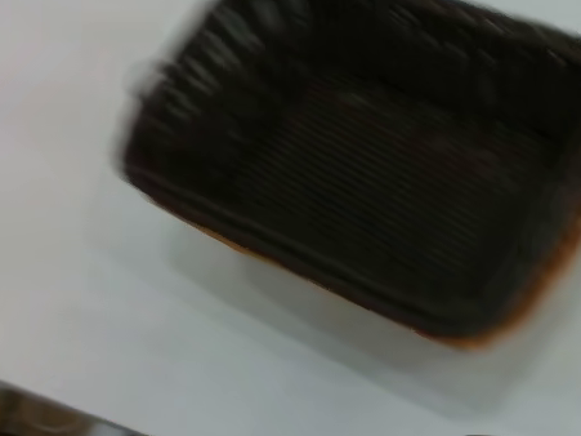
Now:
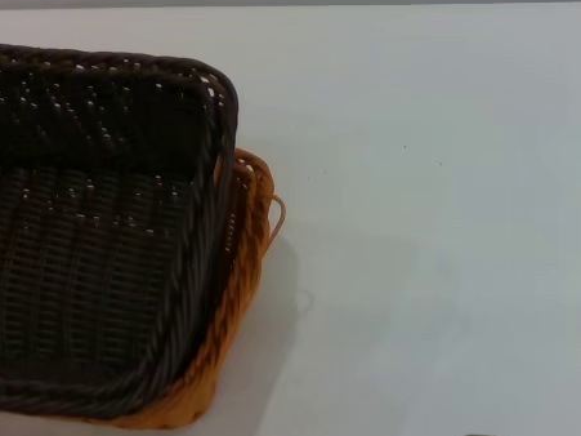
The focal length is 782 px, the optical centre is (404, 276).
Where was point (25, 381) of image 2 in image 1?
[373, 279]
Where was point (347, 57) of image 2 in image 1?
out of view
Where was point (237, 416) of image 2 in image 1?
[514, 357]
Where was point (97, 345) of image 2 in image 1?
[415, 257]
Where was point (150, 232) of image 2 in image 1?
[482, 171]
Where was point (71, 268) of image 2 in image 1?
[409, 184]
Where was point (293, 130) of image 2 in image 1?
out of view
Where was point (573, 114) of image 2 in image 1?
out of view
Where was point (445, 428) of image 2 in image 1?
out of view
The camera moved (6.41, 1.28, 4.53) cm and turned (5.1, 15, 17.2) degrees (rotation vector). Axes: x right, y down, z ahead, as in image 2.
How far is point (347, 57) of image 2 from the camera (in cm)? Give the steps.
Match in image 1: out of view, so can't triangulate
Estimated depth: about 70.8 cm
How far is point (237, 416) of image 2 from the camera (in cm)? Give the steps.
Match in image 1: (514, 357)
Lens distortion: small
Without the rotation = (514, 357) rotated by (-5.1, -15, -17.2) degrees = (341, 421)
Disparity in x = 341 - 237 = 104 px
Pixels from centre = 341 - 404 = -63 px
Depth = (focal length * move right - pixels from centre * move ahead) / disparity = (782 * 6.41 - (-63) * 4.53) / 104 = (5012.62 - (-285.39)) / 104 = 5298.01 / 104 = 50.9 cm
